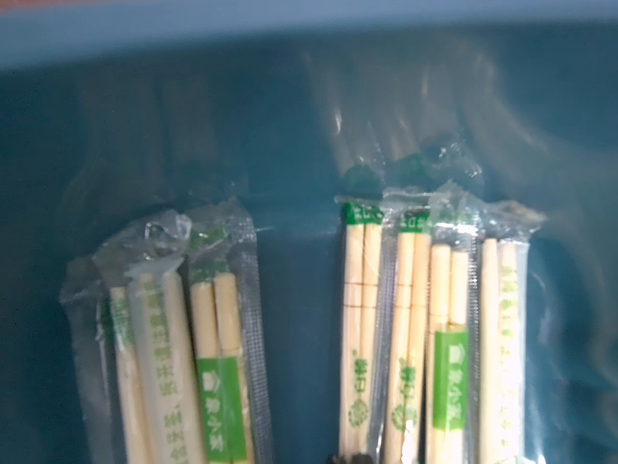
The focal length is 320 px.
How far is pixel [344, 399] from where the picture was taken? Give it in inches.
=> ~3.5in
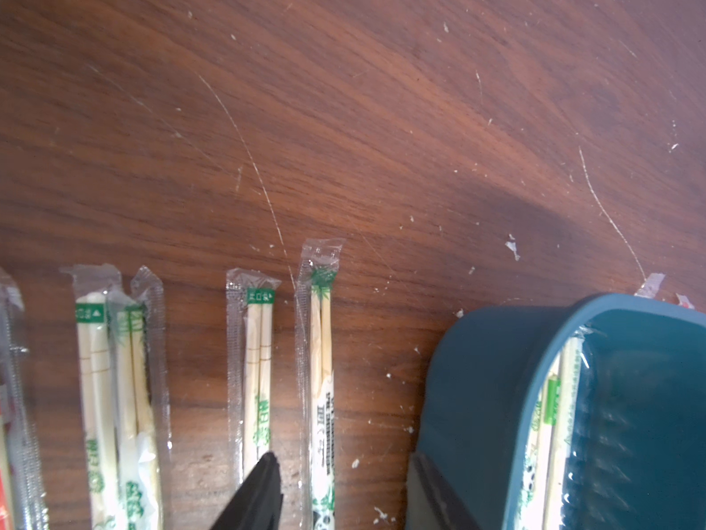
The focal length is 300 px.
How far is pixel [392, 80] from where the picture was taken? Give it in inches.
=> ~6.0in
